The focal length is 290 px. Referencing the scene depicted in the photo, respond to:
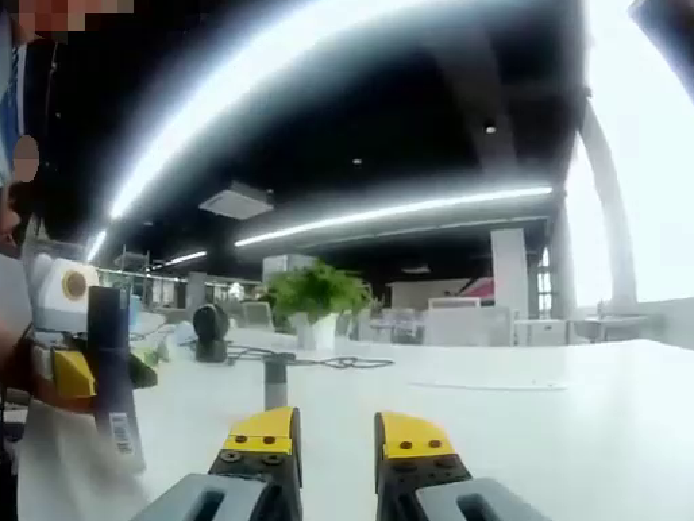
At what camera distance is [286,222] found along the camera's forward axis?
15.814 ft

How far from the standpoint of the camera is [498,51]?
5.033 feet

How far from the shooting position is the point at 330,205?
14.322 ft

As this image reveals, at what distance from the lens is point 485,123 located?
7.850ft

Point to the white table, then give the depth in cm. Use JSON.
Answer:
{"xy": [552, 416], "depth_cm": 24.5}

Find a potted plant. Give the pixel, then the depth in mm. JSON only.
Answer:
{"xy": [316, 301], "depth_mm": 931}

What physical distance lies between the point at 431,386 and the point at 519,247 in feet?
17.01

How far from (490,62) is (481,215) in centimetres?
313.2

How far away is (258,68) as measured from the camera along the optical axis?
1817 mm

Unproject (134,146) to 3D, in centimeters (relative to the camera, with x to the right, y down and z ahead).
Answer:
(-250.8, -139.3, 250.5)

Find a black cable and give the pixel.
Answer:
[309, 363]

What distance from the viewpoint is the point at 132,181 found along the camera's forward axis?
10.338 ft

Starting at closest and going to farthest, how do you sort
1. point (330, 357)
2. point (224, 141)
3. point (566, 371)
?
point (566, 371) → point (330, 357) → point (224, 141)

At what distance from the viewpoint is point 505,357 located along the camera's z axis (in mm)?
719

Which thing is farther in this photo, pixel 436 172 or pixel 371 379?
pixel 436 172

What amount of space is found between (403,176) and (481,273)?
8.950 feet

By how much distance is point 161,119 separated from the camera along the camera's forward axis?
220.9 cm

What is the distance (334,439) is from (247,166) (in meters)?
3.57

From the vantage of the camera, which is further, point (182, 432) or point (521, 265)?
point (521, 265)

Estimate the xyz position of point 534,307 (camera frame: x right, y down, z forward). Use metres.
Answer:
(3.460, 0.819, 4.449)

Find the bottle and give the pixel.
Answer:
(111, 388)
